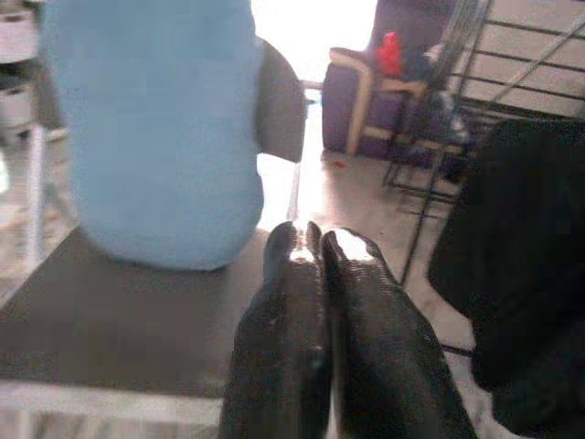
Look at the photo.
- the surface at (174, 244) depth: 56.6 centimetres
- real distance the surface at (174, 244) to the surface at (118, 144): 16.3 centimetres
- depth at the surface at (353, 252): 7.8 centimetres
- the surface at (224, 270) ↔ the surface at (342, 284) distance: 56.1 centimetres
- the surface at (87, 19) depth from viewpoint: 48.3 centimetres
